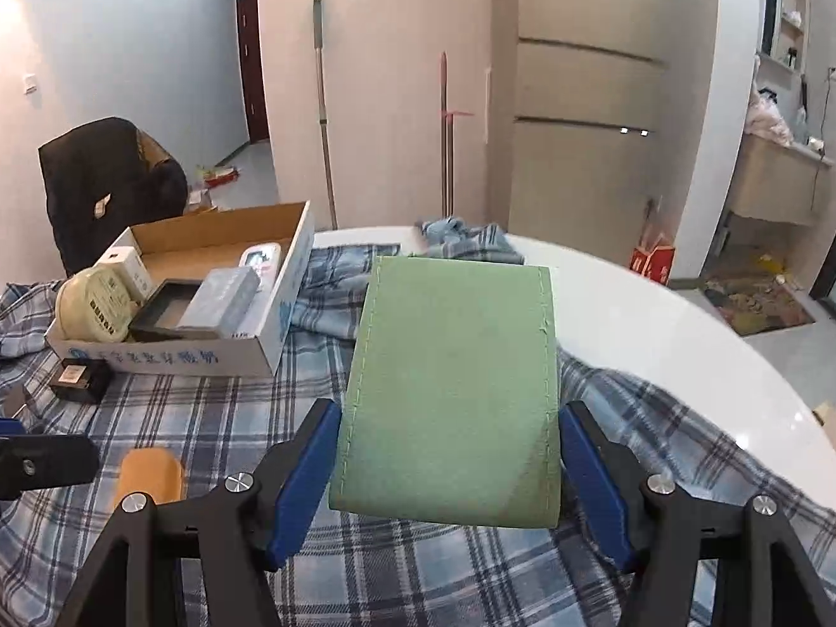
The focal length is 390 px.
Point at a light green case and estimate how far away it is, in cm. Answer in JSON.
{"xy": [449, 431], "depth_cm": 11.5}
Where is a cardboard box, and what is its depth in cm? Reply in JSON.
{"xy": [188, 245], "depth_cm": 36.0}
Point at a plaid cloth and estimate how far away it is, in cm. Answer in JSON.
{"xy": [392, 612], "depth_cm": 13.3}
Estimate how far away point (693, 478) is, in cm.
17.9
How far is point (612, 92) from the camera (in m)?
1.005
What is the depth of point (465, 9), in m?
1.203
